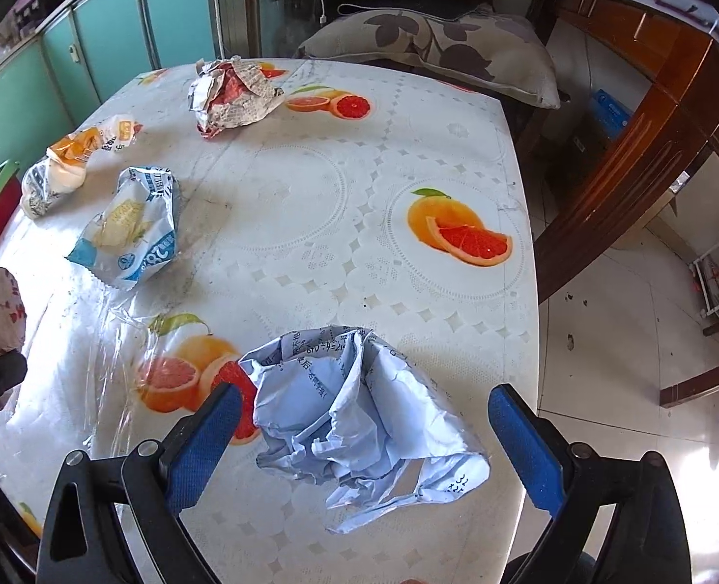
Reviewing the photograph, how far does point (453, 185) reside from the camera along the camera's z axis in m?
0.202

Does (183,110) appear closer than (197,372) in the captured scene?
No

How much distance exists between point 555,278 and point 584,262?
5.8cm

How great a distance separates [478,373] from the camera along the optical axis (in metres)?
0.144

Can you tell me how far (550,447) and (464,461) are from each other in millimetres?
26

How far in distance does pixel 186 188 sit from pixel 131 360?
0.125 meters

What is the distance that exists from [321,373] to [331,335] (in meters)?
0.019

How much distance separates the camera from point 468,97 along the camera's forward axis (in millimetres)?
272

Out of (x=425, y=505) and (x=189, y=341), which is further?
(x=189, y=341)

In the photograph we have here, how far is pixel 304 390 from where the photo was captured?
9.7cm

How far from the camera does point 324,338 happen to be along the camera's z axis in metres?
0.113

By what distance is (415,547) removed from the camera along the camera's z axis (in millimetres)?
102

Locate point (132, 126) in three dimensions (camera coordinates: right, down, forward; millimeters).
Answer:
(-214, -158, 193)

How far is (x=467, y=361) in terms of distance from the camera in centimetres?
14.6

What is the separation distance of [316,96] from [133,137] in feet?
0.625

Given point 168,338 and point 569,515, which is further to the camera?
point 168,338

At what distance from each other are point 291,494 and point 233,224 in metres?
0.152

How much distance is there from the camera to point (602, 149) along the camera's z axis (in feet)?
2.003

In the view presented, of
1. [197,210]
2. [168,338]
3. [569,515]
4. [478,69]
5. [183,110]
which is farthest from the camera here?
[478,69]

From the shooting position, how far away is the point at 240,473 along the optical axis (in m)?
0.113

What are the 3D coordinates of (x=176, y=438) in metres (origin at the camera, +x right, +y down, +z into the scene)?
(-0.053, 0.042, 0.068)

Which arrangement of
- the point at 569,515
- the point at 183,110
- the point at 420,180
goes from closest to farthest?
the point at 569,515, the point at 420,180, the point at 183,110

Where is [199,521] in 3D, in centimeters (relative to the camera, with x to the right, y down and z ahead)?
(-7.6, 10.8, 9.8)
